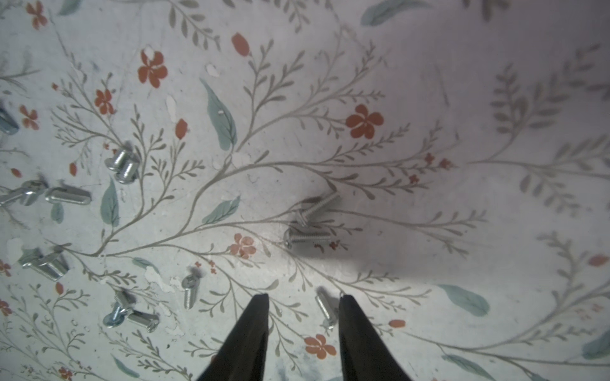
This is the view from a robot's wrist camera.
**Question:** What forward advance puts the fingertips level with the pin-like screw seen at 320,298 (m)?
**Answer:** Approximately 0.02 m

